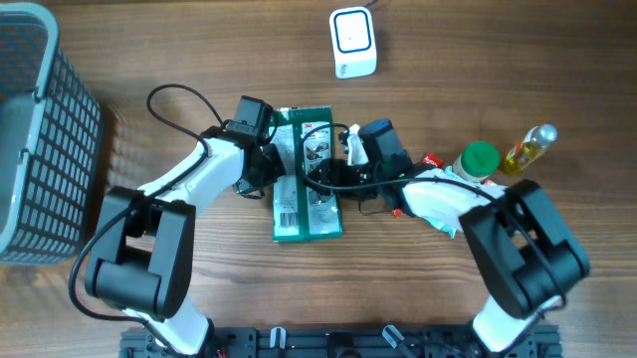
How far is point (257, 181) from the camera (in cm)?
81.6
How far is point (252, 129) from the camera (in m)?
0.721
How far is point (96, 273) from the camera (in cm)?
46.8
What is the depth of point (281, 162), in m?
0.832
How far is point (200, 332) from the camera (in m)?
0.670
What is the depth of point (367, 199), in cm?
86.0
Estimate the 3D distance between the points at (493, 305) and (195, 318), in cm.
40.8
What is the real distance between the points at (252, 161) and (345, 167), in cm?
20.6
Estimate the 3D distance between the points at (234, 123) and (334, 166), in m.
0.199
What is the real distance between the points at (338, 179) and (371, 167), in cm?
6.2
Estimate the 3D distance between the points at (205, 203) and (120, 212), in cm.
11.4
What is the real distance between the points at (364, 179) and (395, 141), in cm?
10.2
